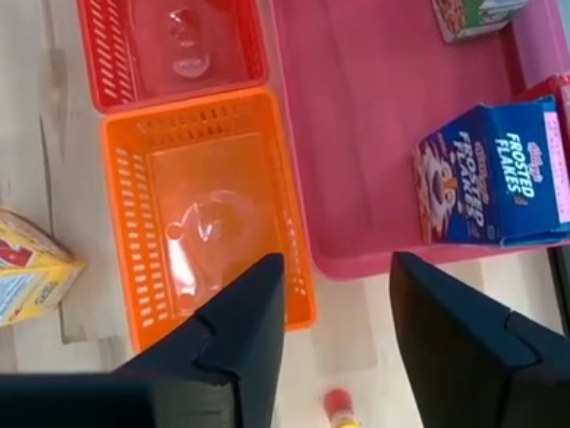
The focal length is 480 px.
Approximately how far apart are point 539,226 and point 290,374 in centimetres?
20.1

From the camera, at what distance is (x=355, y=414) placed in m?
0.341

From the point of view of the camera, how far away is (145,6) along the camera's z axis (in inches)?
14.33

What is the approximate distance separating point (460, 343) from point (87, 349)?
12.92 inches

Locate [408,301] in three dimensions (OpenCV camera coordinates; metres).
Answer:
(0.024, 0.017, 0.094)

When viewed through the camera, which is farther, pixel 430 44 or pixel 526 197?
pixel 430 44

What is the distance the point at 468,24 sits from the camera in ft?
1.045

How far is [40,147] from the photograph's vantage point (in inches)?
14.07

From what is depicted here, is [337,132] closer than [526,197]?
No

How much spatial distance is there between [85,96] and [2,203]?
0.324 feet

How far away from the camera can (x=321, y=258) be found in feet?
1.139

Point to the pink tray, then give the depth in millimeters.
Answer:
(364, 142), 355 millimeters

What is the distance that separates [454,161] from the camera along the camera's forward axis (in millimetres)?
269

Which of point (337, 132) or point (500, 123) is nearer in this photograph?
point (500, 123)

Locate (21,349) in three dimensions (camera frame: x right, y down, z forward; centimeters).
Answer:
(-18.6, 9.5, 34.5)

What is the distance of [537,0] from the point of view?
0.313 meters

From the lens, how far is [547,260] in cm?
34.6

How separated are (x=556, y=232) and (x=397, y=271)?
156 millimetres

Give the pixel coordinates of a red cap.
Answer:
(337,400)
